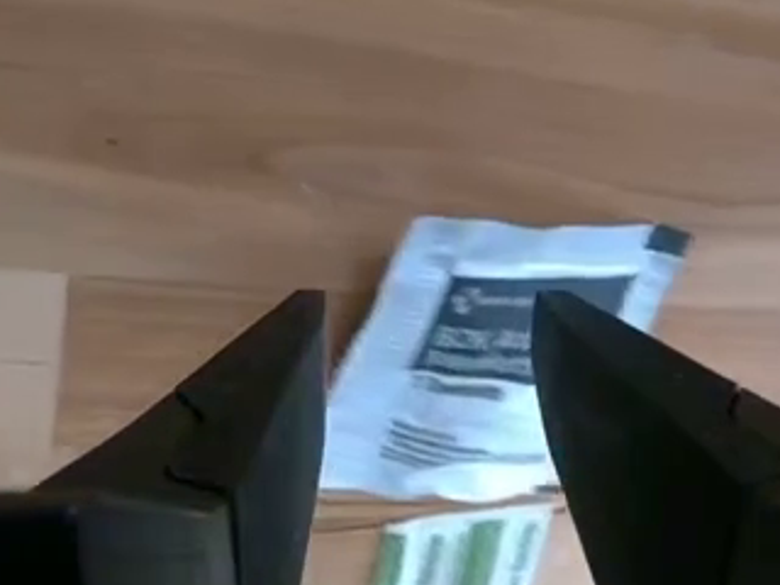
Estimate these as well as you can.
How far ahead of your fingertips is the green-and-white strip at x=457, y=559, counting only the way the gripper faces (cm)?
2.1 cm.
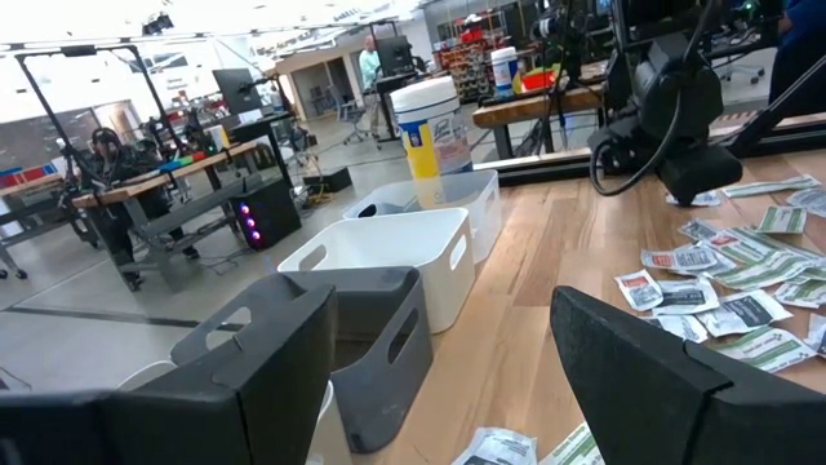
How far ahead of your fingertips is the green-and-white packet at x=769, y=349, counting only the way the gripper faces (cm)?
15.1 cm.
